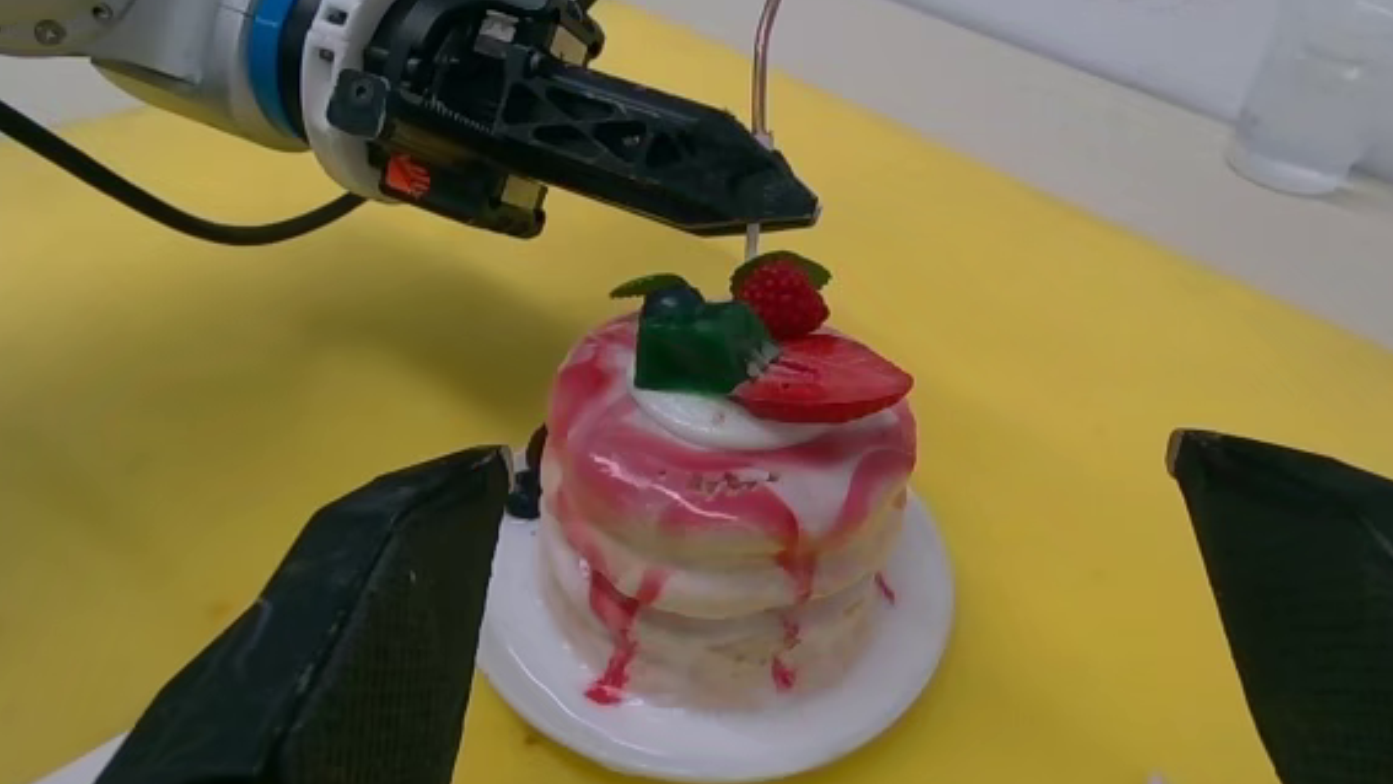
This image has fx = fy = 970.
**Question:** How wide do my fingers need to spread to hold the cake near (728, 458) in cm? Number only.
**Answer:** 8

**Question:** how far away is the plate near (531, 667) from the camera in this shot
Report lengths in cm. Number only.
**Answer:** 21

